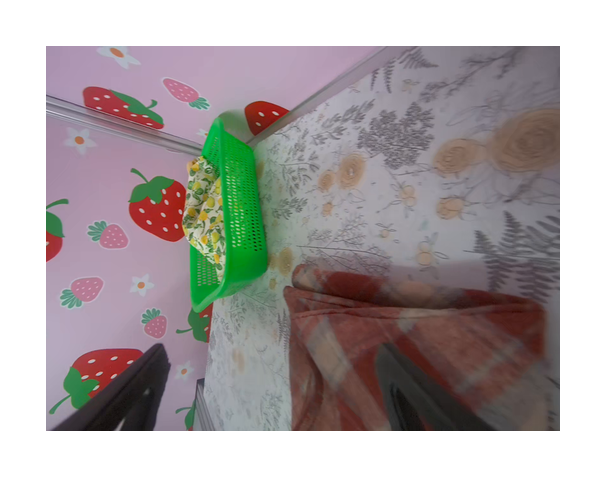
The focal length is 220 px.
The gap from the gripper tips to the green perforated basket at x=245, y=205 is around 34.9cm.
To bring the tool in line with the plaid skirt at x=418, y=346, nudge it right.
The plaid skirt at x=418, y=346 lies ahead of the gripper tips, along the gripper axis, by 3.8cm.
